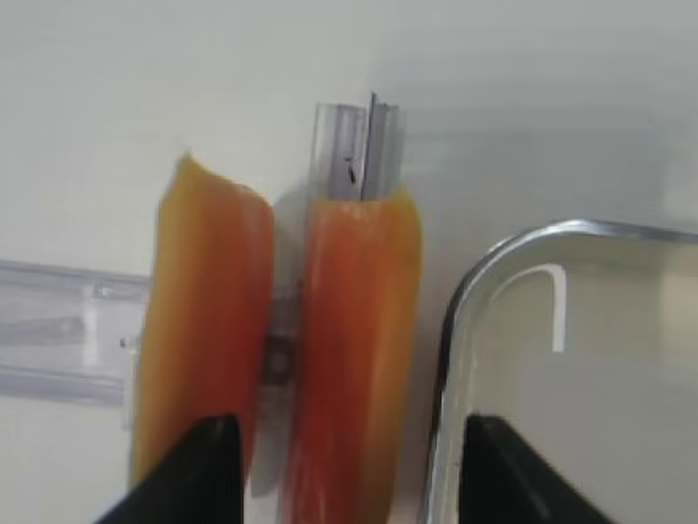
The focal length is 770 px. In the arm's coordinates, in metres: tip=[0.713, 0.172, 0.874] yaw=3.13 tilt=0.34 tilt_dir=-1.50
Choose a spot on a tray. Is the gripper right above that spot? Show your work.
Tray: at (439, 447)
Where the gripper would land: (351, 448)
Error right in the picture ≈ 0.021 m
Error up in the picture ≈ -0.020 m
Picture right, in the arm's axes = (cos(yaw), sin(yaw)) = (cos(3.13), sin(3.13)) = (-1.000, 0.012)
Picture up, in the arm's axes = (-sin(yaw), cos(yaw)) = (-0.012, -1.000)
Move = error right × picture right + error up × picture up = 0.021 × (-1.000, 0.012) + (-0.020) × (-0.012, -1.000) = (-0.021, 0.020) m
Target = tip + move = (0.713, 0.172) + (-0.021, 0.020) = (0.692, 0.192) m
Length of the move = √((-0.021)² + 0.020²) = 0.029 m
Lined up (within 0.02 m)? 0.029 ≥ 0.02, so no
